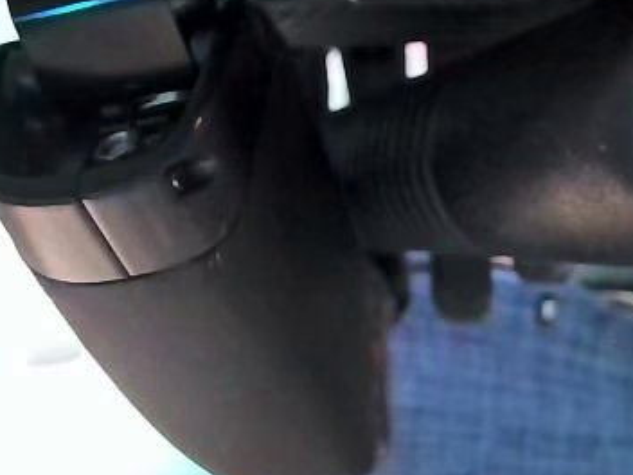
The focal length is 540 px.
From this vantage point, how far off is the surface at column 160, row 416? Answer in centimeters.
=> 8.4 centimeters or so.
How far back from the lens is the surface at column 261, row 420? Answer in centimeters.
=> Roughly 8.2 centimeters from the viewpoint.
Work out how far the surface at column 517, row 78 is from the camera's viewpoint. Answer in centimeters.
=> I'd say 6.5 centimeters.
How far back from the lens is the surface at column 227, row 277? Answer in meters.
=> The surface at column 227, row 277 sits about 0.067 meters away.
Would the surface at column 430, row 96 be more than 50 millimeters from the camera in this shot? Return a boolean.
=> true
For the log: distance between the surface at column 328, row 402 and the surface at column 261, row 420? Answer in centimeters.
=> It's about 1.0 centimeters.
